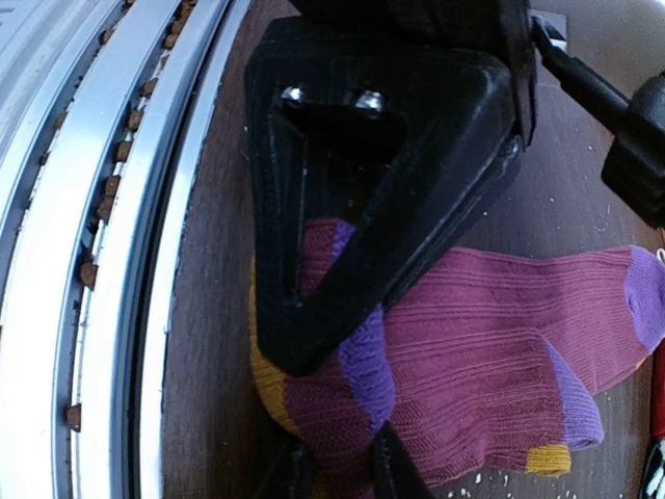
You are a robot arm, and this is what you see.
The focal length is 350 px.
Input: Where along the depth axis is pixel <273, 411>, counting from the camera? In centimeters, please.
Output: About 8.4 cm
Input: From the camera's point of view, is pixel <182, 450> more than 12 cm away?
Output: No
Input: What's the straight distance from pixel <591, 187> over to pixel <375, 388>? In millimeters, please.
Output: About 243 mm
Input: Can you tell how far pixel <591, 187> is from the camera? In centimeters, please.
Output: About 21.8 cm
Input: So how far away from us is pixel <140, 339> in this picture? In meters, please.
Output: About 0.090 m
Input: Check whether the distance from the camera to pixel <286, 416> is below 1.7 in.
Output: No
